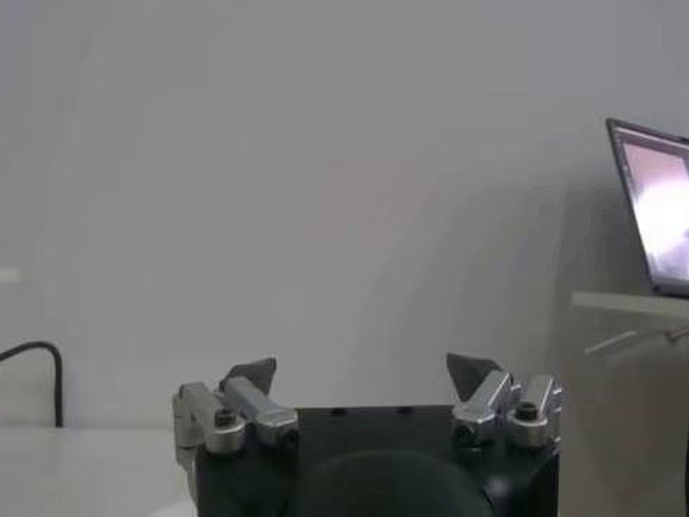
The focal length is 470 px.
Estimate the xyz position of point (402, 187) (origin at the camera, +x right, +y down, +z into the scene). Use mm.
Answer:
(77, -94, 622)

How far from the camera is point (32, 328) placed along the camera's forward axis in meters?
0.54

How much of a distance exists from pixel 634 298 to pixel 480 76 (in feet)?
1.15

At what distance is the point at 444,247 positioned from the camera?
2.091 ft

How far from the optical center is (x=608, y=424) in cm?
69.3

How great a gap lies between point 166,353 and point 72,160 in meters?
0.25

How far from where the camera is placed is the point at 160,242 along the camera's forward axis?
22.09 inches

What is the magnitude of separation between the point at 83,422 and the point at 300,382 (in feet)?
0.85

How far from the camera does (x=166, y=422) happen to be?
56.9cm

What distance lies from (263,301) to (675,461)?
0.69 m

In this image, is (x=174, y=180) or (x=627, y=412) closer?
(x=174, y=180)

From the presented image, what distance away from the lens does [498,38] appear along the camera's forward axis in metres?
0.65

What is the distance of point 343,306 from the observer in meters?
0.61

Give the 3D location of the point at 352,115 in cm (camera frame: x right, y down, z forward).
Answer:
(1.1, -18.4, 60.4)

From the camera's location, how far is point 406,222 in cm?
62.5

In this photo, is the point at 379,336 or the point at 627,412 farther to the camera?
the point at 627,412

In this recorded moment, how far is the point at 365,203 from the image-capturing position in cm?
61.2

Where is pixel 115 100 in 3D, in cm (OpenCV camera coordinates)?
(-26.5, -18.2, 54.1)

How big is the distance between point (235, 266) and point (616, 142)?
1.716 ft

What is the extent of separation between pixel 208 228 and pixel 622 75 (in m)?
0.65

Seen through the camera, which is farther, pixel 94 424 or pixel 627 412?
pixel 627 412
